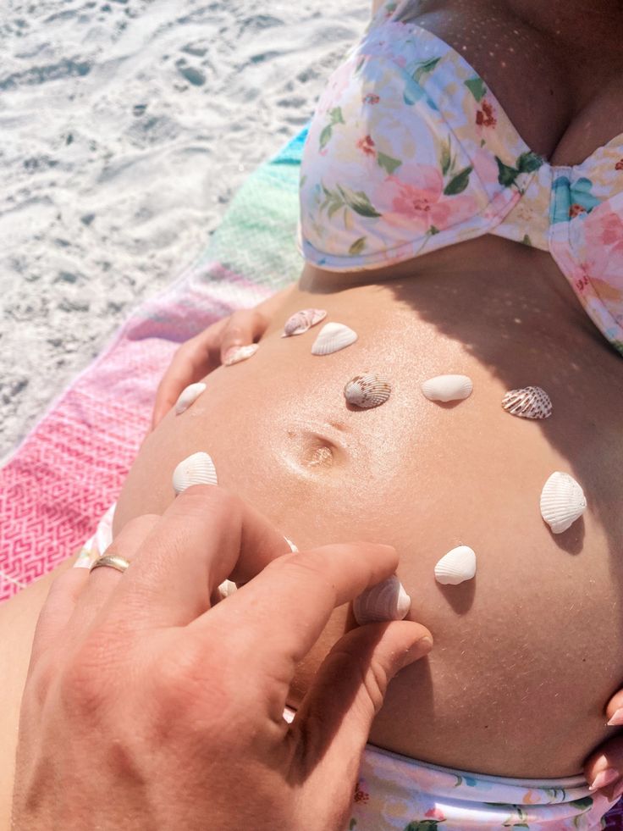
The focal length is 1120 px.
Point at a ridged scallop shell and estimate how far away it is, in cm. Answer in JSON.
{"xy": [562, 501], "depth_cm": 52.1}
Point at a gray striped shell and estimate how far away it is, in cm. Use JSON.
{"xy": [382, 602], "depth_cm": 49.4}
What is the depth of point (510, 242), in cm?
62.0
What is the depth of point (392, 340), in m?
0.59
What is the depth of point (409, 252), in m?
0.64
